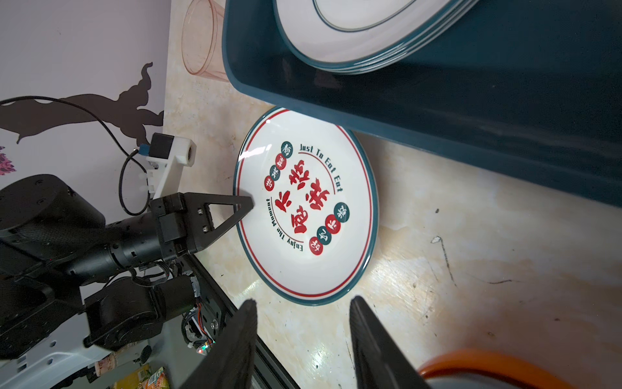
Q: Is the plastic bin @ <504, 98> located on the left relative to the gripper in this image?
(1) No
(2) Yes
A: 1
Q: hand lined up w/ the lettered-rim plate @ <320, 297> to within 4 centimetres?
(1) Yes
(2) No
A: 2
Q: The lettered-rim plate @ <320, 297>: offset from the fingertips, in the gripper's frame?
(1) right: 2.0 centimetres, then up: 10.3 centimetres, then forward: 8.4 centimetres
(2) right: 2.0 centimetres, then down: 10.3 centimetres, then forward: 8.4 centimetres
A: 2
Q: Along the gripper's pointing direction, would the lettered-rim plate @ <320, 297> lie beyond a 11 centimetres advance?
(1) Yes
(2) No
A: 2
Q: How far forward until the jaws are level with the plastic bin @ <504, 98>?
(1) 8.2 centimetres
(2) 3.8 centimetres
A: 1
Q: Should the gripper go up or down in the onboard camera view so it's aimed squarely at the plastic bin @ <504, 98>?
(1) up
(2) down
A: 1
